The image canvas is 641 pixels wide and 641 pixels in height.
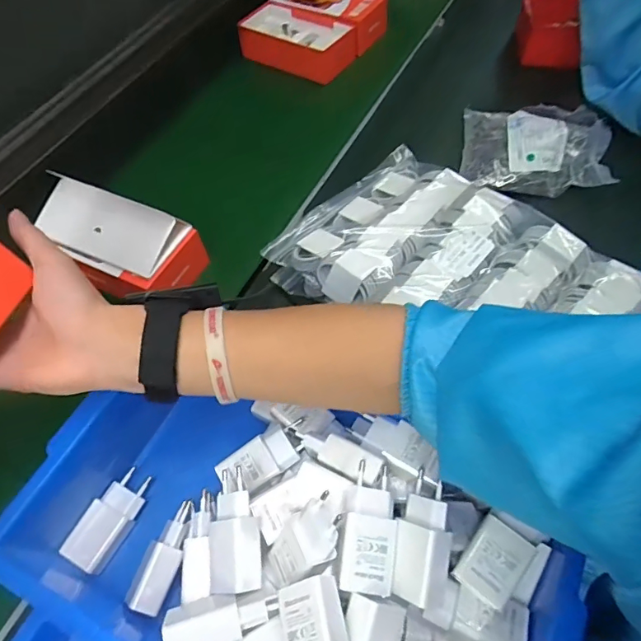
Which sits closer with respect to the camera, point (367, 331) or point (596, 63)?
point (367, 331)

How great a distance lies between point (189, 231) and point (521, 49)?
1.922 feet

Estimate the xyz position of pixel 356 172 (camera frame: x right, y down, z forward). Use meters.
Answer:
(0.045, -0.184, 0.587)

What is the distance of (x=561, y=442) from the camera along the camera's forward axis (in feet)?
0.714

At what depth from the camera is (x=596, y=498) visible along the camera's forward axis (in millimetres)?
203

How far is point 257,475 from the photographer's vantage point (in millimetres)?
385

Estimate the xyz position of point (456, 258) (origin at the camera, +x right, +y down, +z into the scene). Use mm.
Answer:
(133, -61, 459)

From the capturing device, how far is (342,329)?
0.321 metres

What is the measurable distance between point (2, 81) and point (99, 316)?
1.039 m

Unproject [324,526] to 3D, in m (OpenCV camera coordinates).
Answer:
(0.002, 0.133, 0.305)

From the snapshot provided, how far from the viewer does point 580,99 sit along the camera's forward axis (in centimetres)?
62.1

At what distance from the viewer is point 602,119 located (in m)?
0.616

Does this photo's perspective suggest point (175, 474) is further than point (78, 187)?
No

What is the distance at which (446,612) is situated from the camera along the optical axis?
0.311 m

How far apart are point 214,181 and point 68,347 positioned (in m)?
0.472

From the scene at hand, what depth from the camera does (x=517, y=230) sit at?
471 millimetres

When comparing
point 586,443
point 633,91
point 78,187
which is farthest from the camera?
point 633,91

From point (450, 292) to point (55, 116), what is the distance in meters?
0.679

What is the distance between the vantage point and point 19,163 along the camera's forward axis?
0.695 m

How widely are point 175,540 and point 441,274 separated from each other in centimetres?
32.6

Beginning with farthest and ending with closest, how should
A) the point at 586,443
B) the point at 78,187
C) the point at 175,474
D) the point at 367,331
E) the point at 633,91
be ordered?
the point at 633,91 > the point at 78,187 > the point at 175,474 > the point at 367,331 > the point at 586,443

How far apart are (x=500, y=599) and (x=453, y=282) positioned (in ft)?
0.858

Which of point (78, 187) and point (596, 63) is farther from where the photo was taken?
point (596, 63)
